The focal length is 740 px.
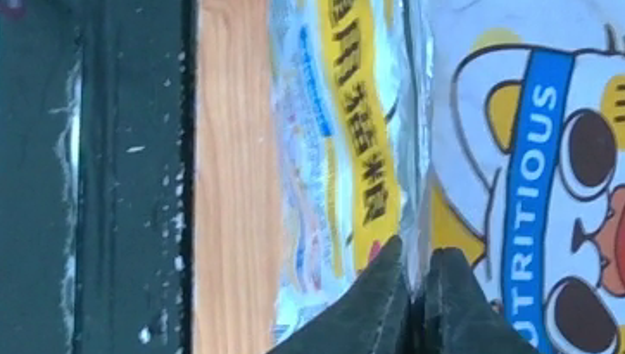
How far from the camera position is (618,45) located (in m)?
0.208

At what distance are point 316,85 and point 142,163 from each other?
0.828 ft

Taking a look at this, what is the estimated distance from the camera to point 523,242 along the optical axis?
0.186 meters

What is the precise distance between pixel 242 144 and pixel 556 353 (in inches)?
10.81

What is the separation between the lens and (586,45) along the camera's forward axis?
202 millimetres

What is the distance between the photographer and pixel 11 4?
0.481 m

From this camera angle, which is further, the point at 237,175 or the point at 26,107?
the point at 26,107

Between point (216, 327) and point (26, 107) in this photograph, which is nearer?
point (216, 327)

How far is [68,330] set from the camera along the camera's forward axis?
0.444 metres

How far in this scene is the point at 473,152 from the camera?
0.598ft

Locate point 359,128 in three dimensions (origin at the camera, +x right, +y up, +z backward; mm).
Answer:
(13, 12, -189)

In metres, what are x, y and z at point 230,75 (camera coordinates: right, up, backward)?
(-0.045, 0.059, -0.442)

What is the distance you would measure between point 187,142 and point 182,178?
0.022 meters

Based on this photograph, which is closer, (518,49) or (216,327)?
(518,49)

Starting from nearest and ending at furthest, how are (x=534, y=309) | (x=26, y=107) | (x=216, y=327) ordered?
(x=534, y=309), (x=216, y=327), (x=26, y=107)

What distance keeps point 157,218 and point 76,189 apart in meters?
0.052

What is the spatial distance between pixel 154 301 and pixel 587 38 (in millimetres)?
304

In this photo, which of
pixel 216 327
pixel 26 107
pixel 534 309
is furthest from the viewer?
pixel 26 107

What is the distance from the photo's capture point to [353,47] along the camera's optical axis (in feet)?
0.623

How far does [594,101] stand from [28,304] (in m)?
0.358

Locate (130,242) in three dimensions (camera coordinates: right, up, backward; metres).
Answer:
(-0.099, -0.037, -0.443)

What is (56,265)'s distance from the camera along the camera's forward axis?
0.452m

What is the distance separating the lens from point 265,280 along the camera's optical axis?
16.43 inches
